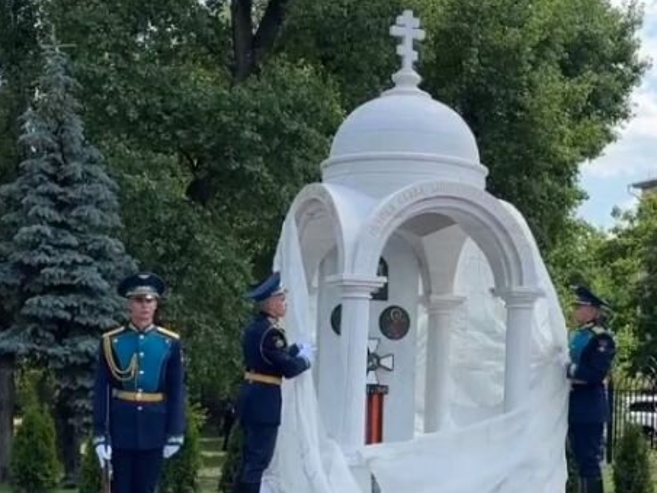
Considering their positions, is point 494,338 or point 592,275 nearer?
point 494,338

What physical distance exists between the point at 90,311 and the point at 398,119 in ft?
30.8

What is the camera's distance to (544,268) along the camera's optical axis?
11.1 m

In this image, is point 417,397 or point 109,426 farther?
point 417,397

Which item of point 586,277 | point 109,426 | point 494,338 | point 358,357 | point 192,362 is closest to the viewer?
point 109,426

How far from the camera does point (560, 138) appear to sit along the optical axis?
24.1 meters

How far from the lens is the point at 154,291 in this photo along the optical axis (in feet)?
28.5

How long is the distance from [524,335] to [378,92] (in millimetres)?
12181

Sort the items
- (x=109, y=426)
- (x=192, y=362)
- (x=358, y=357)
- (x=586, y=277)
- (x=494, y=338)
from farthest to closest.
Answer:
(x=586, y=277) → (x=192, y=362) → (x=494, y=338) → (x=358, y=357) → (x=109, y=426)

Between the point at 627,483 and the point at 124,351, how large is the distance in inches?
425

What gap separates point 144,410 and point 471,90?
16.0 metres

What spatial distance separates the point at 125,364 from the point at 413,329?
370 cm

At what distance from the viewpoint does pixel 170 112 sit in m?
20.5

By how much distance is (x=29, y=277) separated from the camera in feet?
65.2

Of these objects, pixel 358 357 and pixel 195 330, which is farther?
pixel 195 330

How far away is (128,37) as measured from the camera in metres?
20.8

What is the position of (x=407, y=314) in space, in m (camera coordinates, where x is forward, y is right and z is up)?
(11.80, 0.70, -0.60)

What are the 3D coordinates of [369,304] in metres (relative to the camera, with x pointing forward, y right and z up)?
(11.05, 0.34, -0.48)

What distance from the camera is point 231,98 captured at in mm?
20255

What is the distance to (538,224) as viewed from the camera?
80.2 ft

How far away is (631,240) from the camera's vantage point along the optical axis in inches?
1693

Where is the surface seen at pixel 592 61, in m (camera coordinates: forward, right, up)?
(28.54, 5.68, 3.98)

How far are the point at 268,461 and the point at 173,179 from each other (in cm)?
1160
